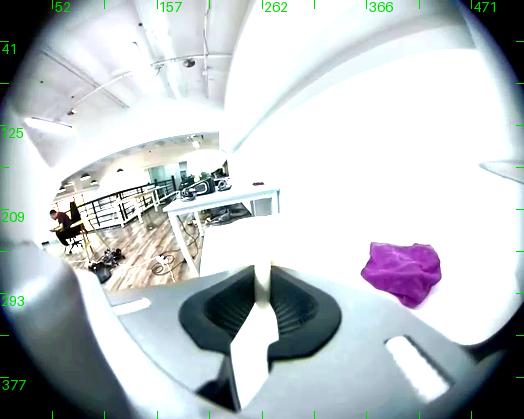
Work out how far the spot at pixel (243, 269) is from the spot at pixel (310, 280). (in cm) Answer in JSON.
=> {"result_cm": 5.4}
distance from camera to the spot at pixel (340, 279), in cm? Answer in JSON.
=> {"result_cm": 17.2}
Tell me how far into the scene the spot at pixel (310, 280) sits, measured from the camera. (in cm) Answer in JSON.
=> {"result_cm": 8.0}
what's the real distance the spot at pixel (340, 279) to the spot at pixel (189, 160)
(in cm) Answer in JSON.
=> {"result_cm": 532.0}
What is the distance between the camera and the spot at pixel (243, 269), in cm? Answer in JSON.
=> {"result_cm": 9.8}
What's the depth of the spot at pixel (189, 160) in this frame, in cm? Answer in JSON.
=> {"result_cm": 414.9}
